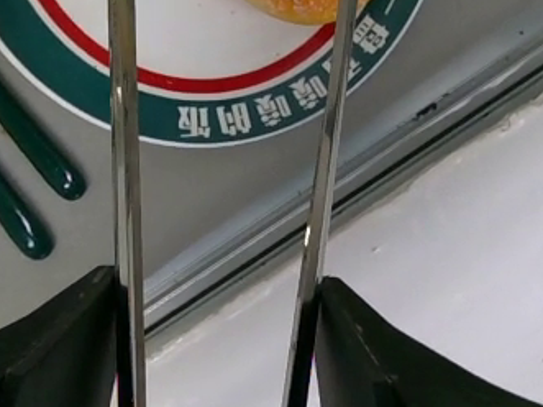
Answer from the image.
What distance is the spot at column 168, row 32 from the camera at? [metres]

Close to 0.273 meters.

Find the distance between the spot at column 140, row 179 and the camera. [metres]

Looks like 0.297 meters.

need distance the spot at column 118, row 4 to the spot at column 71, row 256
[metres]

It's about 0.121 meters.

